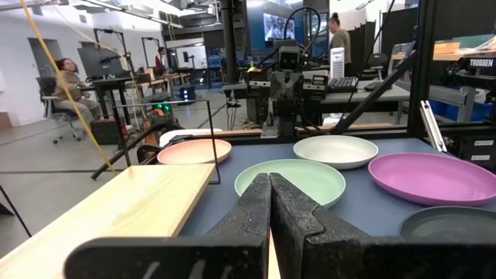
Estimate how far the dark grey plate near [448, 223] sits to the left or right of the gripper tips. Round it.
Right: 25 cm.
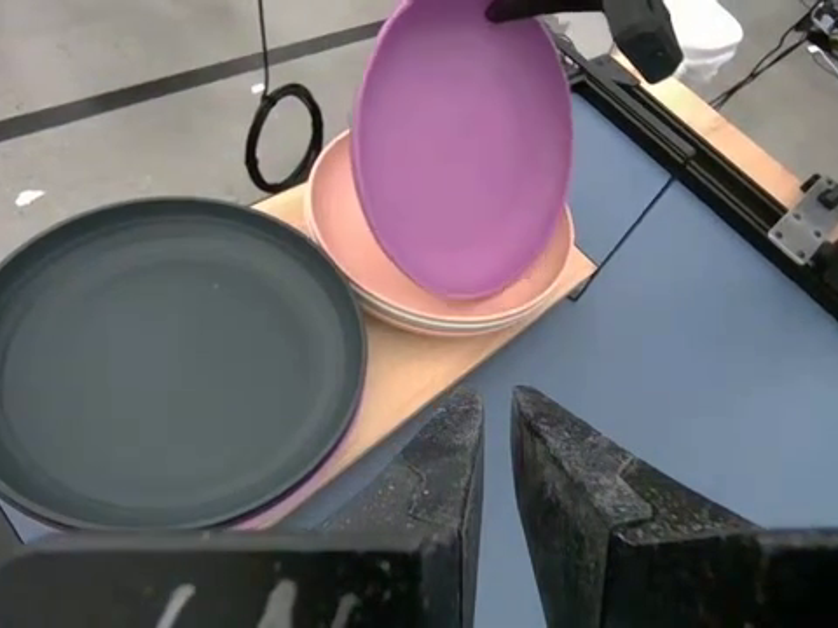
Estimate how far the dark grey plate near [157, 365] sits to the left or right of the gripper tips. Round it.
Left: 17 cm.
